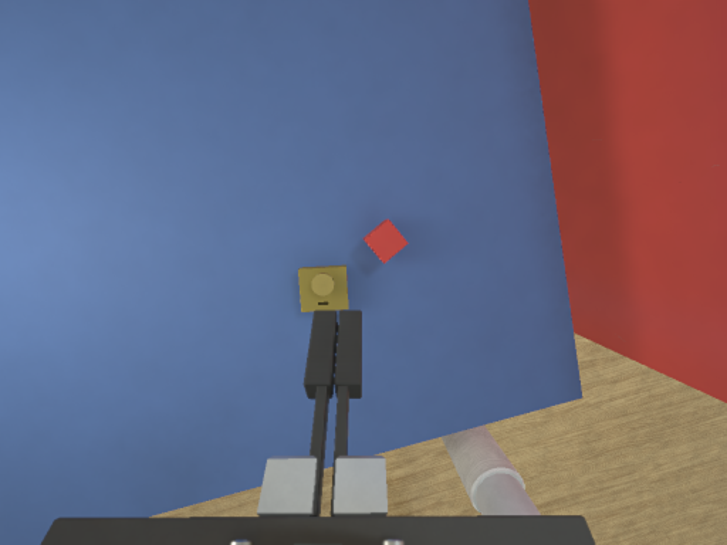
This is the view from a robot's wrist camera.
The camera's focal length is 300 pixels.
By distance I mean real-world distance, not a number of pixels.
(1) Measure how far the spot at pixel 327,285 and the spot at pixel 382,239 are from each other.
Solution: approx. 10 cm
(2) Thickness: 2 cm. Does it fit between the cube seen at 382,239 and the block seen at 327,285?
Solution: yes
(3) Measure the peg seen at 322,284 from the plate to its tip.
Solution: approx. 1 cm
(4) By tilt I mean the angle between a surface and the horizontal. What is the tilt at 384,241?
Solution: approx. 0 degrees
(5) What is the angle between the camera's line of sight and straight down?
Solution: approx. 10 degrees
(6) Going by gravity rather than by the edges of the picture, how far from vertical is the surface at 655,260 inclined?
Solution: approx. 0 degrees
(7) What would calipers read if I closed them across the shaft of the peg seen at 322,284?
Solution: approx. 3 cm
